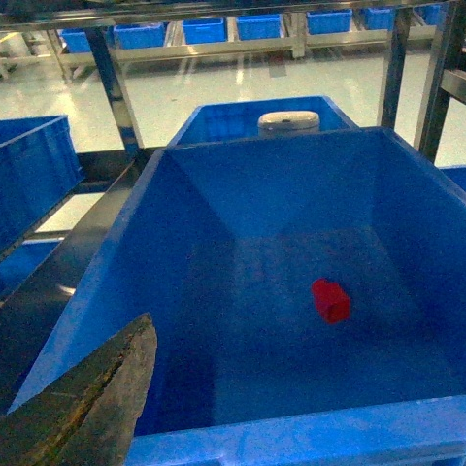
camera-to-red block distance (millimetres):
477
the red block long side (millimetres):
63
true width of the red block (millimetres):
41
